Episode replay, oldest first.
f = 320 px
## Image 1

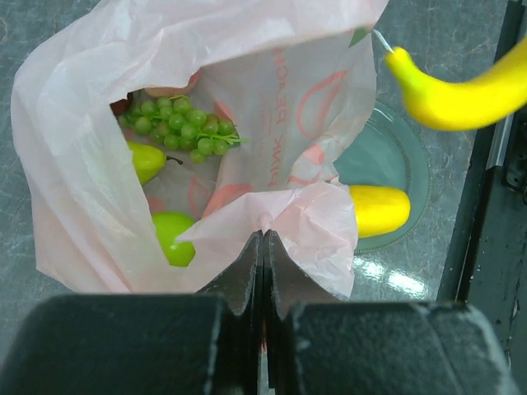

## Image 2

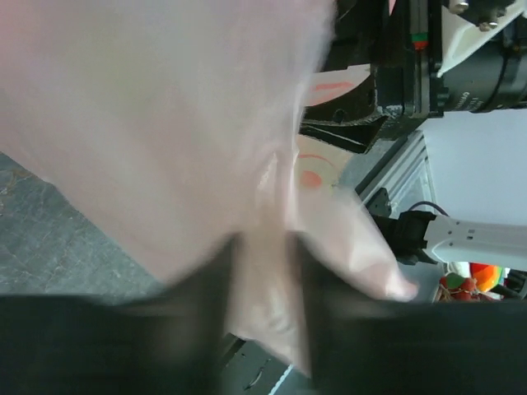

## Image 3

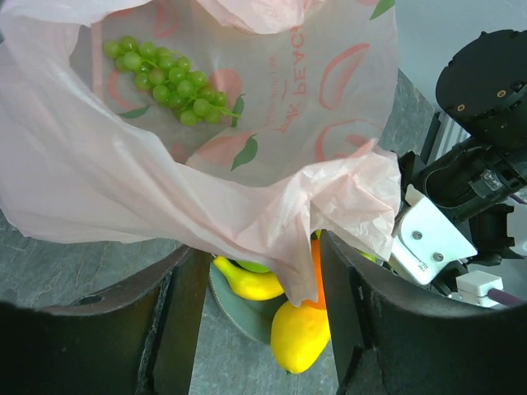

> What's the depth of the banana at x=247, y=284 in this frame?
14.1 inches
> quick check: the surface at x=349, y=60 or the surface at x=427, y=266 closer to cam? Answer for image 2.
the surface at x=349, y=60
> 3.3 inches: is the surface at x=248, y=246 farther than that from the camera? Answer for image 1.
yes
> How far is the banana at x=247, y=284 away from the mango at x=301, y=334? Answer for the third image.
3.0 inches
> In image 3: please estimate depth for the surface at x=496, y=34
7.6 inches
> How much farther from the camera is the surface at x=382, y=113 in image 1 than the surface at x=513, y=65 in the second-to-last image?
11.0 inches
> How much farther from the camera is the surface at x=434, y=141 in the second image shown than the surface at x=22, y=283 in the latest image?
18.3 inches
